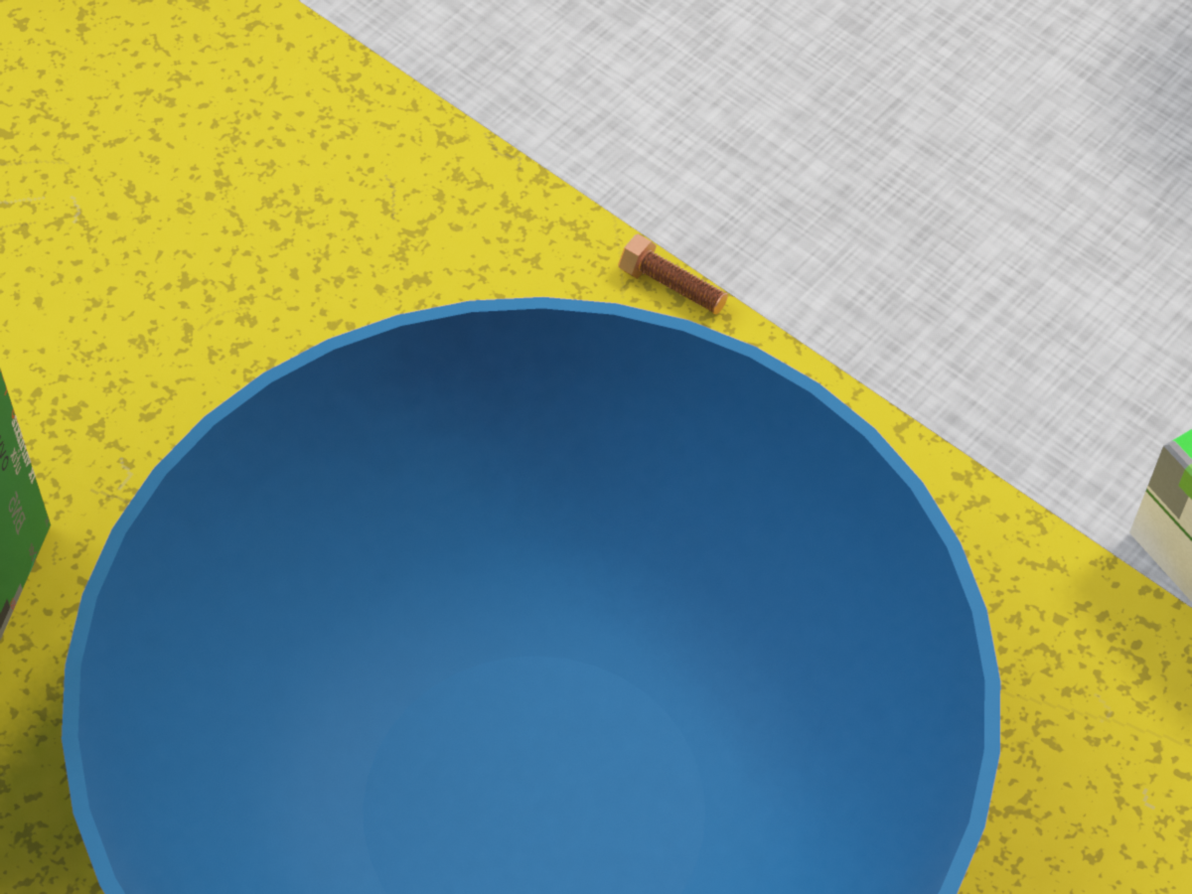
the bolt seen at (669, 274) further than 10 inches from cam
yes
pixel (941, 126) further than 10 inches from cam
yes
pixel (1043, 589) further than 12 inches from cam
yes
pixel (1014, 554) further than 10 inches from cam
yes
